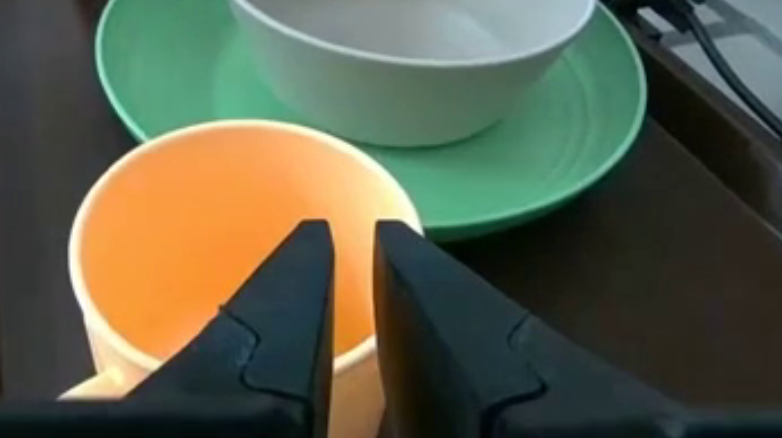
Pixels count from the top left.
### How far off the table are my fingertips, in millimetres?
146mm

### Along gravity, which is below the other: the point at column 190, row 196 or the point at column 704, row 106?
The point at column 704, row 106

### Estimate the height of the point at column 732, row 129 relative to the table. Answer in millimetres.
19mm

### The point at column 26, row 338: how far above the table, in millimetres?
0mm

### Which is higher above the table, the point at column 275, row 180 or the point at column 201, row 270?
The point at column 275, row 180

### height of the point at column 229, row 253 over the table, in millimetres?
51mm

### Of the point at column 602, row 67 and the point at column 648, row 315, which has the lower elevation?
The point at column 648, row 315

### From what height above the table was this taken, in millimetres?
231mm

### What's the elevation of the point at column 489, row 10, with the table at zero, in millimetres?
31mm

